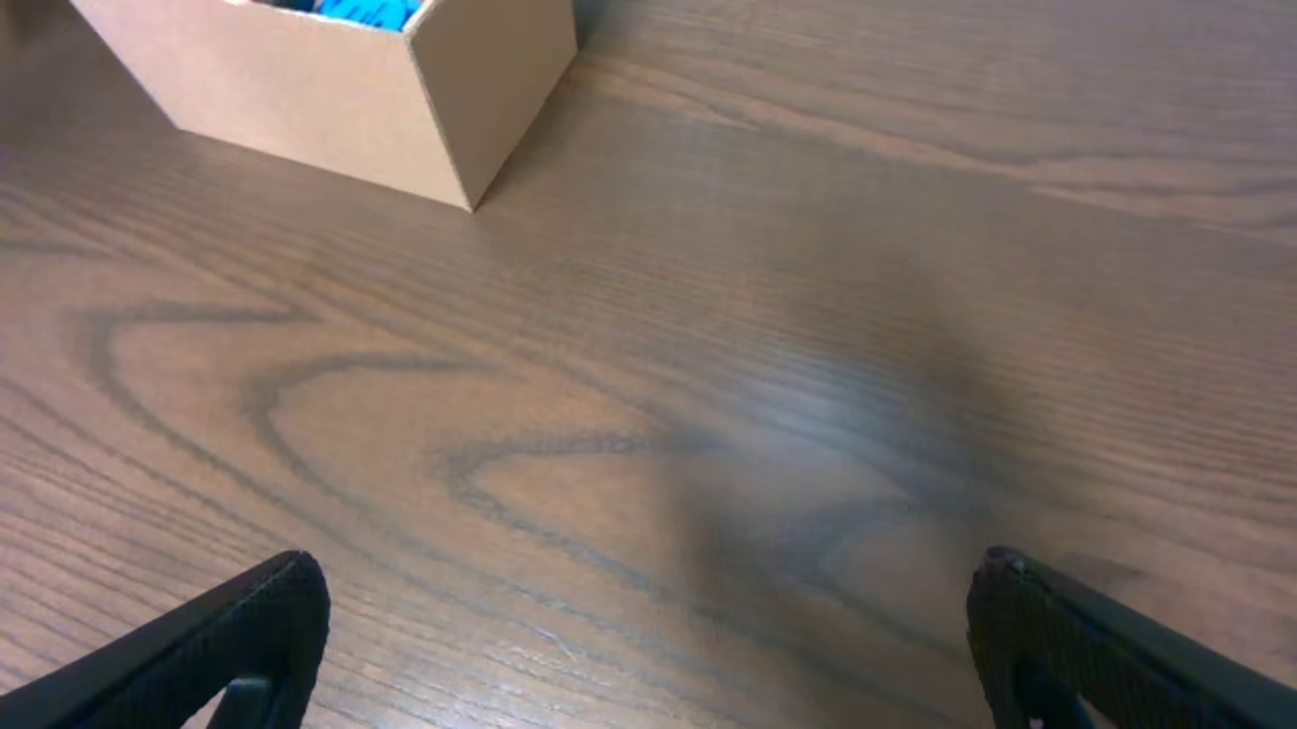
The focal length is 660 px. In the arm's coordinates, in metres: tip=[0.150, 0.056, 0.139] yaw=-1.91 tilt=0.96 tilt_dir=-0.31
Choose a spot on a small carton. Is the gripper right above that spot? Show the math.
Small carton: pixel (402, 108)
Where the gripper would land: (660, 686)
Gap right in the image ≈ -0.108 m
Gap up in the image ≈ 0.217 m
Image right, in the arm's axes = (cos(yaw), sin(yaw)) = (cos(-1.91), sin(-1.91)) = (-0.333, -0.943)
Image up, in the arm's axes = (-sin(yaw), cos(yaw)) = (0.943, -0.333)
Move = gap right × image right + gap up × image up = -0.108 × (-0.333, -0.943) + 0.217 × (0.943, -0.333) = (0.241, 0.030) m
New position = tip + move = (0.150, 0.056) + (0.241, 0.030) = (0.391, 0.086) m
Distance to move = √(0.241² + 0.030²) = 0.243 m
Lined up (within 0.02 m)? 0.243 ≥ 0.02, so no
